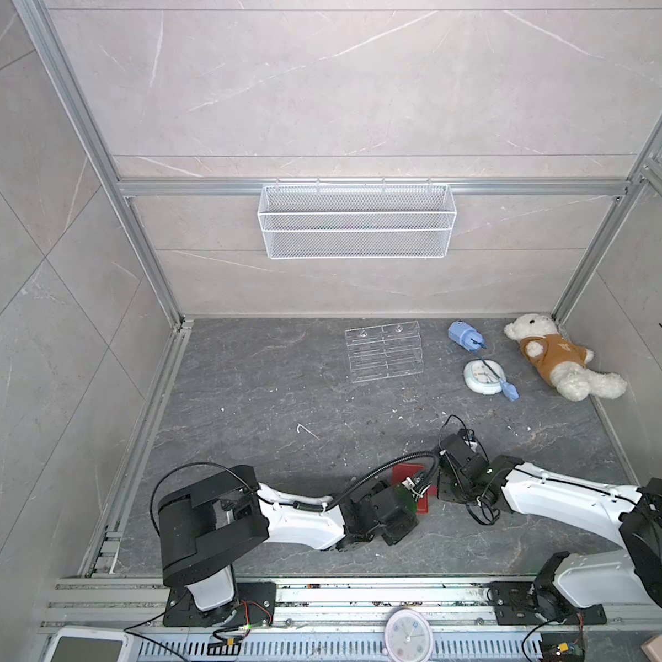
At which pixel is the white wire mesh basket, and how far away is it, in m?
(295, 228), 0.956 m
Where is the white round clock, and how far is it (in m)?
(409, 634), 0.702 m
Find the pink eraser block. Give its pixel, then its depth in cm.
(657, 648), 68.8 cm
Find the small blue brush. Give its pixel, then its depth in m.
(509, 389), 1.011 m
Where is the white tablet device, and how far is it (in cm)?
(76, 644), 67.4 cm
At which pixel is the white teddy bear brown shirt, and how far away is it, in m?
(566, 366), 1.011 m
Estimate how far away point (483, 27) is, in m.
0.72
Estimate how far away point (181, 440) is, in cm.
97.2
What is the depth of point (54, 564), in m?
0.77
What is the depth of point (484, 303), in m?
1.24
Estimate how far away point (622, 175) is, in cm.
94.3
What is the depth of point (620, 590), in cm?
52.9
